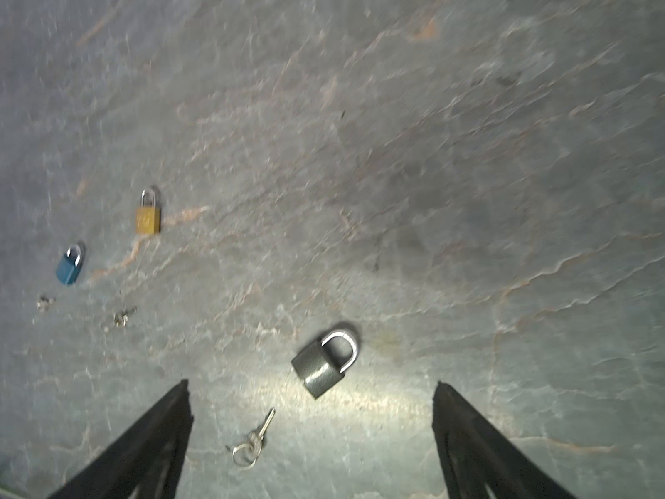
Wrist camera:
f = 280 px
[request] I'm wondering how far the ringed key at pixel x=252, y=436 is from the point at x=65, y=97.
[reply] About 425 mm
[request] I'm wondering how far the point at x=317, y=88 is from the point at x=461, y=270.
[reply] About 170 mm
[request] I'm wondering how far the point at x=245, y=184 is from the point at x=385, y=150.
[reply] About 122 mm
[request] I'm wondering how far the point at x=219, y=332 is from the point at x=76, y=25.
[reply] About 400 mm
[request] How much more depth does the ringed key at pixel x=252, y=436 have than the point at x=461, y=270?
[reply] About 40 mm
[request] camera to the point at x=76, y=25 distance pls
[reply] About 314 mm
